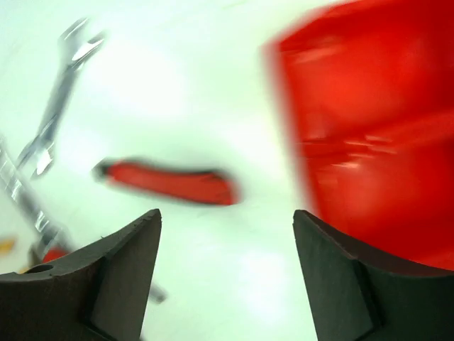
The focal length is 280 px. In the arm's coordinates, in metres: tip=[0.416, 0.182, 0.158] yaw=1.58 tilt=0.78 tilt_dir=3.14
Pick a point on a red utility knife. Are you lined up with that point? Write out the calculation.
Red utility knife: at (208, 187)
Going straight down, the gripper lands at: (226, 186)
Error right in the picture ≈ -0.019 m
Error up in the picture ≈ -0.001 m
Picture right, in the arm's axes = (cos(yaw), sin(yaw)) = (cos(1.58), sin(1.58)) = (-0.009, 1.000)
Picture up, in the arm's axes = (-sin(yaw), cos(yaw)) = (-1.000, -0.009)
Move = error right × picture right + error up × picture up = -0.019 × (-0.009, 1.000) + (-0.001) × (-1.000, -0.009) = (0.001, -0.019) m
Target = tip + move = (0.416, 0.182) + (0.001, -0.019) = (0.417, 0.163) m
Distance to move = √(0.001² + (-0.019)²) = 0.019 m
Lined up (within 0.02 m)? 0.019 < 0.02, so yes
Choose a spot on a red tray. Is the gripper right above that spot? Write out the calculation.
Red tray: at (366, 69)
Going straight down, the gripper lands at: (226, 186)
Error right in the picture ≈ 0.151 m
Error up in the picture ≈ 0.123 m
Picture right, in the arm's axes = (cos(yaw), sin(yaw)) = (cos(1.58), sin(1.58)) = (-0.009, 1.000)
Picture up, in the arm's axes = (-sin(yaw), cos(yaw)) = (-1.000, -0.009)
Move = error right × picture right + error up × picture up = 0.151 × (-0.009, 1.000) + 0.123 × (-1.000, -0.009) = (-0.124, 0.150) m
Target = tip + move = (0.416, 0.182) + (-0.124, 0.150) = (0.292, 0.332) m
Distance to move = √((-0.124)² + 0.150²) = 0.195 m
Lined up (within 0.02 m)? 0.195 ≥ 0.02, so no
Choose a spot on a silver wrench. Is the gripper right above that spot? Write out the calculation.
Silver wrench: at (78, 50)
Going straight down, the gripper lands at: (226, 186)
Error right in the picture ≈ -0.157 m
Error up in the picture ≈ 0.147 m
Picture right, in the arm's axes = (cos(yaw), sin(yaw)) = (cos(1.58), sin(1.58)) = (-0.009, 1.000)
Picture up, in the arm's axes = (-sin(yaw), cos(yaw)) = (-1.000, -0.009)
Move = error right × picture right + error up × picture up = -0.157 × (-0.009, 1.000) + 0.147 × (-1.000, -0.009) = (-0.146, -0.158) m
Target = tip + move = (0.416, 0.182) + (-0.146, -0.158) = (0.270, 0.024) m
Distance to move = √((-0.146)² + (-0.158)²) = 0.215 m
Lined up (within 0.02 m)? 0.215 ≥ 0.02, so no
